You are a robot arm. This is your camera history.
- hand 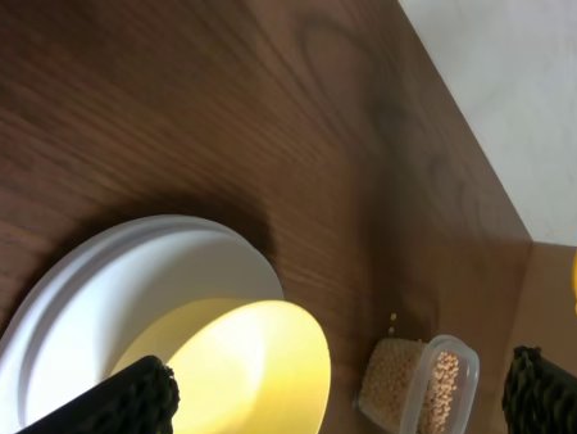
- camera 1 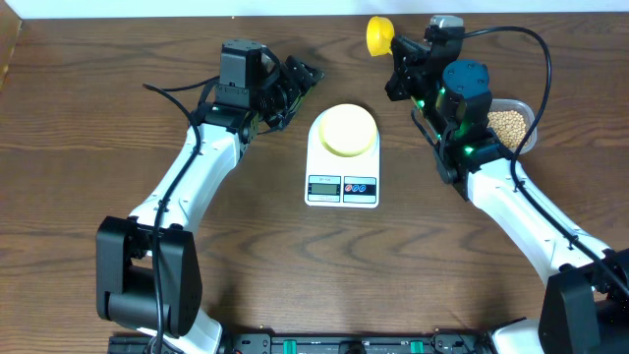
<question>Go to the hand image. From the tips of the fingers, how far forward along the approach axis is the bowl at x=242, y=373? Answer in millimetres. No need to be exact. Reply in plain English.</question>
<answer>The remaining forward travel before the fingers are even with the bowl at x=242, y=373 is 112 millimeters.</answer>
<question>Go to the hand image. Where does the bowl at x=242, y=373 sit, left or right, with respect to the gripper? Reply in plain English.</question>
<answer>With the gripper as reference, the bowl at x=242, y=373 sits to the left.</answer>
